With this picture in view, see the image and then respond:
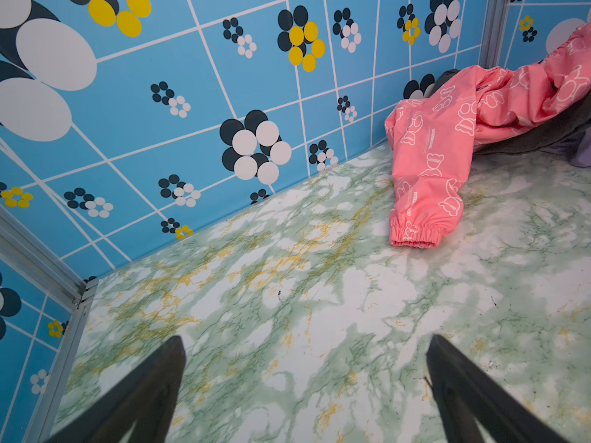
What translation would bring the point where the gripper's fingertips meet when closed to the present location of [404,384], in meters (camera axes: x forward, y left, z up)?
(0.176, -0.116, -0.118)

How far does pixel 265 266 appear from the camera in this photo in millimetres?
448

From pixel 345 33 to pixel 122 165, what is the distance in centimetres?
54.3

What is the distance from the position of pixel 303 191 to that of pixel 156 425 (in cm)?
52.4

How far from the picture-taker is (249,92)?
0.520 meters

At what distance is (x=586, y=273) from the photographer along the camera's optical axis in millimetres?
300

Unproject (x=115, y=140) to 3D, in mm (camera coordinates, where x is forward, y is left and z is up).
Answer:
(473, 343, 145)

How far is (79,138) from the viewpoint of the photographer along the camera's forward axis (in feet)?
1.477

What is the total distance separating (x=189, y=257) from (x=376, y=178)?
43.3 centimetres

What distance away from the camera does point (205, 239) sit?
55.2 cm

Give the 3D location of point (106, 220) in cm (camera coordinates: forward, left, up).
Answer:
(53.5, 39.8, 0.4)

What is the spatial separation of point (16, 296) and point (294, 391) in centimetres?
51.9

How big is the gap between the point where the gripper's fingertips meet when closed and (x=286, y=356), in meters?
0.258

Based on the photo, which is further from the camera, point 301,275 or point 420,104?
point 420,104

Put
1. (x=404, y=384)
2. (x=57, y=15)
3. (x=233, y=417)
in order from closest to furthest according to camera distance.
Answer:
(x=404, y=384) < (x=233, y=417) < (x=57, y=15)

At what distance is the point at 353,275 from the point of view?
0.386 metres

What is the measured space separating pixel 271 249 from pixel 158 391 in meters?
0.392

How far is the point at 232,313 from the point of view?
1.299ft

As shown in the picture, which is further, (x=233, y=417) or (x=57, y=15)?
(x=57, y=15)

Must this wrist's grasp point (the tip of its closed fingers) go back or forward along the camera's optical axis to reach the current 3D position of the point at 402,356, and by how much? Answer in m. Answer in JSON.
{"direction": "forward", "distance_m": 0.195}

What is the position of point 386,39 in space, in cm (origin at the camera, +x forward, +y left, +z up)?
(57.4, -22.0, 41.4)

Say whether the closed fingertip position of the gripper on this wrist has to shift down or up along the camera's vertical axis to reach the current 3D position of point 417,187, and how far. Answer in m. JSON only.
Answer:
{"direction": "up", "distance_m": 0.099}

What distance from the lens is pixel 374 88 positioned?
0.626m

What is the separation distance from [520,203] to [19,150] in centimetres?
84.7

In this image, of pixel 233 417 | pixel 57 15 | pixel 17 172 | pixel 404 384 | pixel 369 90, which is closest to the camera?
pixel 404 384

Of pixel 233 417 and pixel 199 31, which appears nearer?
pixel 233 417

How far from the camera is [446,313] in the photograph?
31.2 cm
